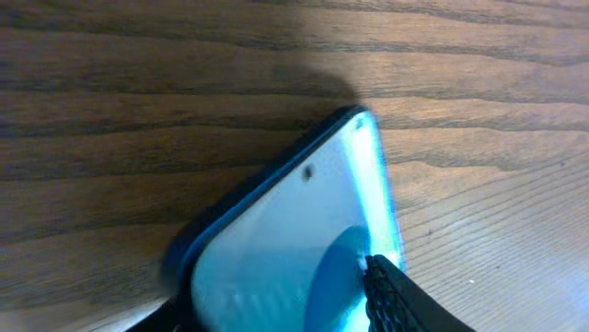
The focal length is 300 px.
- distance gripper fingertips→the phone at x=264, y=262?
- 0.7 in.
